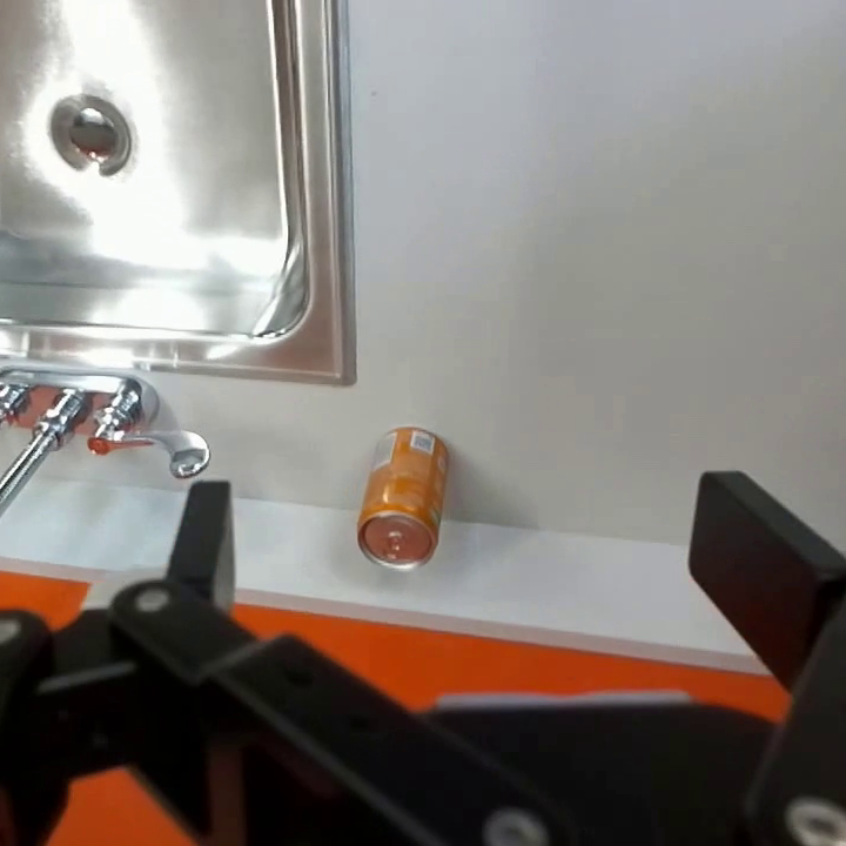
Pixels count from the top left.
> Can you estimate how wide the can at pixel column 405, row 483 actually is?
My estimate is 5.5 centimetres.
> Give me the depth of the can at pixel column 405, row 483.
Roughly 62.2 centimetres from the viewpoint.
